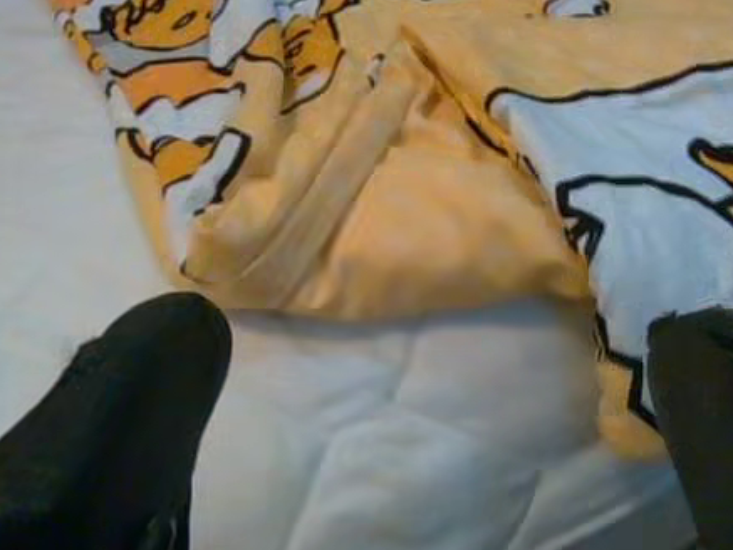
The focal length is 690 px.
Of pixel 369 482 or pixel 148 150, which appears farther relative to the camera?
pixel 148 150

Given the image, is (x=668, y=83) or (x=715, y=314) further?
(x=668, y=83)

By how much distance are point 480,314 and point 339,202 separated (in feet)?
0.297

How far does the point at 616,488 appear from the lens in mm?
376

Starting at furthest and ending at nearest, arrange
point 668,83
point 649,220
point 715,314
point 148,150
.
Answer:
point 148,150, point 668,83, point 649,220, point 715,314

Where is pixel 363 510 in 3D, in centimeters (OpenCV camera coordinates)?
(-0.1, 11.4, 32.8)

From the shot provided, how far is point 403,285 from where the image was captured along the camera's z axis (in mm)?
331

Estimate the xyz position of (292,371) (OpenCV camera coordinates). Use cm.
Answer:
(-3.6, 4.8, 33.7)

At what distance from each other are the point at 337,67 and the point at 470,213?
0.202 metres

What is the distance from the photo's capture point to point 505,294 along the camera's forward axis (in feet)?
1.079

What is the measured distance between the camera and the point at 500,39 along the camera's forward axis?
400 millimetres

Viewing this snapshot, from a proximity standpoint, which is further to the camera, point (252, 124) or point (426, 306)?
point (252, 124)

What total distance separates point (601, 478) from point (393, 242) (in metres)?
0.176

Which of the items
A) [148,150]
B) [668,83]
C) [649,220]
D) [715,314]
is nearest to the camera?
[715,314]

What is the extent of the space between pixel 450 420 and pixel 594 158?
146 mm

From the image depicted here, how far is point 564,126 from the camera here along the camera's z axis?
0.343m

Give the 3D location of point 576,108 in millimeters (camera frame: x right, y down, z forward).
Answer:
(110, -87, 355)

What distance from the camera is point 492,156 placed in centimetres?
35.9

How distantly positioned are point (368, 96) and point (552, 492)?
242mm

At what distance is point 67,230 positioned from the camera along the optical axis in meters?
0.435

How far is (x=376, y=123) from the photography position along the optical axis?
0.382 metres

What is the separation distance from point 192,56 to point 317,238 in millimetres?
291

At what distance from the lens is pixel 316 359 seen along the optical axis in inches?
13.39
